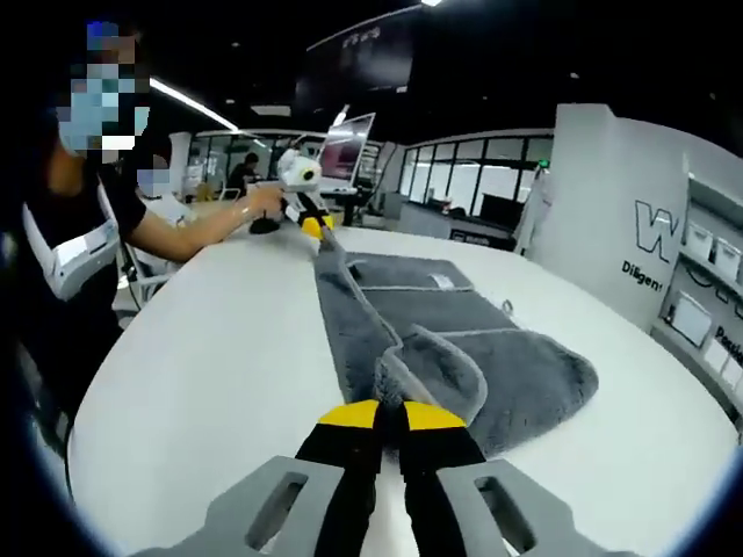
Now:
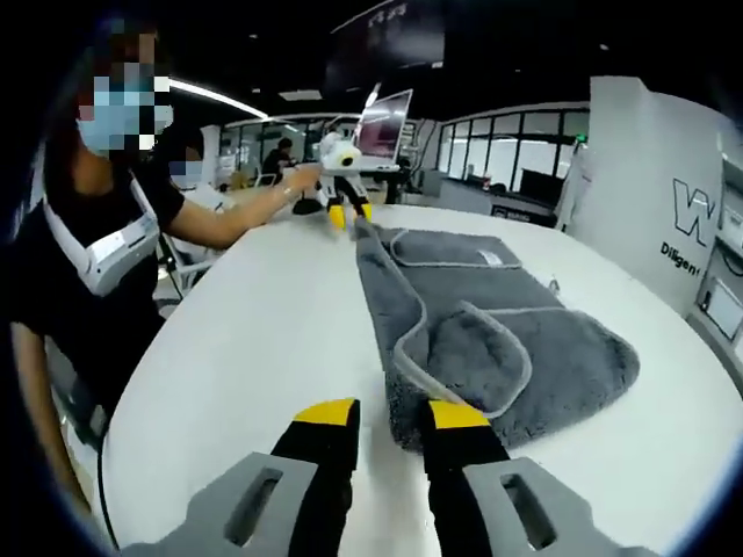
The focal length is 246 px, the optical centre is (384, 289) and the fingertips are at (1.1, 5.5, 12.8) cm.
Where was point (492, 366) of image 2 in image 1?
[448, 387]
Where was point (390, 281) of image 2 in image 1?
[351, 302]
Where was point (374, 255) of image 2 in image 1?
[335, 275]
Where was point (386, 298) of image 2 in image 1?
[345, 319]
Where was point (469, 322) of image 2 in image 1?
[422, 344]
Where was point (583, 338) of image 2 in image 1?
[538, 356]
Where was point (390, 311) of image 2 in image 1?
[350, 331]
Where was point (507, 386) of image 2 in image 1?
[465, 405]
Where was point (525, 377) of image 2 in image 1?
[481, 396]
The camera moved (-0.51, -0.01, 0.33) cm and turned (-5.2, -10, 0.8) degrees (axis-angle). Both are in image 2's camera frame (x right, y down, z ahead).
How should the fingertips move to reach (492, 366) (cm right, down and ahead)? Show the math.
Same point in image 1: (448, 387)
Lens distortion: small
Corrected for the turn = (448, 387) rotated by (5.2, 10, -0.8) degrees = (495, 366)
Disparity in x = 495 - 492 = 3 px, too small to triangulate
Estimated depth ≈ 18.8 cm
Right of the camera ≈ 9.2 cm
Down from the camera ≈ 6.6 cm
From the fingertips = (right, down, depth) - fingertips = (9.2, 6.6, 18.8) - (1.1, 5.5, 12.8) = (8.1, 1.1, 6.0) cm
If I closed now, would that point be between the fingertips? no
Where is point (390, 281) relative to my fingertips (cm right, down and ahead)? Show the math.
Same point in image 1: (351, 302)
Lens distortion: small
Corrected for the turn = (351, 302) rotated by (5.2, 10, -0.8) degrees = (394, 280)
Disparity in x = 394 - 390 = 4 px, too small to triangulate
Estimated depth ≈ 29.5 cm
Right of the camera = (x - centre x) × depth / focal length = (390 - 384) × 29.5 / 246 = 0.7 cm
Down from the camera = (y - centre y) × depth / focal length = (281 - 289) × 29.5 / 246 = -1.0 cm
From the fingertips = (right, down, depth) - fingertips = (0.7, -1.0, 29.5) - (1.1, 5.5, 12.8) = (-0.4, -6.5, 16.7) cm
If I closed now, would that point be between the fingertips? no
